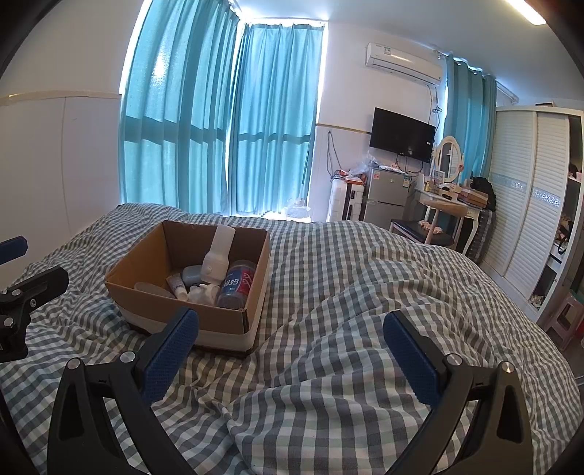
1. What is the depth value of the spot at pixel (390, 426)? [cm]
The spot at pixel (390, 426) sits about 11.3 cm away.
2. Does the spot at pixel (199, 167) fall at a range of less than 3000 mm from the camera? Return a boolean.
True
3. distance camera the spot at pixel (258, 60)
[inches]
73.5 in or so.
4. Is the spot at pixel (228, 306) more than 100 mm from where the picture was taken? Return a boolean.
True
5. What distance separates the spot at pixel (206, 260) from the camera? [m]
That's 0.351 m.
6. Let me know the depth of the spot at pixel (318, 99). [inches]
Approximately 80.4 in.
